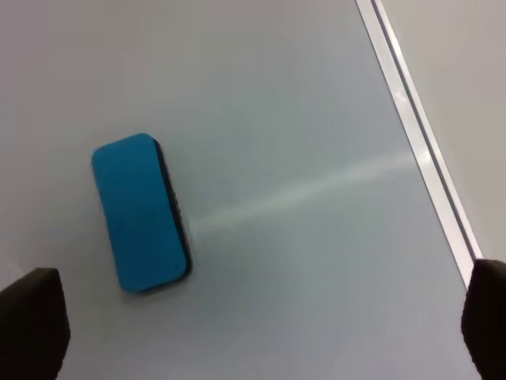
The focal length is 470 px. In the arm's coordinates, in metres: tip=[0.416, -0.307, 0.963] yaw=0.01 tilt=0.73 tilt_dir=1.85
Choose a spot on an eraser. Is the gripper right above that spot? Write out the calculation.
Eraser: pixel (141, 212)
Spot straight below the gripper: (334, 332)
Gap right in the picture ~ -0.141 m
Gap up in the picture ~ 0.090 m
Picture right, in the arm's axes = (cos(yaw), sin(yaw)) = (cos(0.01), sin(0.01)) = (1.000, 0.010)
Picture up, in the arm's axes = (-sin(yaw), cos(yaw)) = (-0.010, 1.000)
Move = gap right * picture right + gap up * picture up = -0.141 * (1.000, 0.010) + 0.090 * (-0.010, 1.000) = (-0.142, 0.089) m
Goal = tip + move = (0.416, -0.307) + (-0.142, 0.089) = (0.274, -0.218) m
Length of the move = sqrt((-0.142)**2 + 0.089**2) = 0.168 m
Lined up (within 0.02 m)? 0.168 >= 0.02, so no
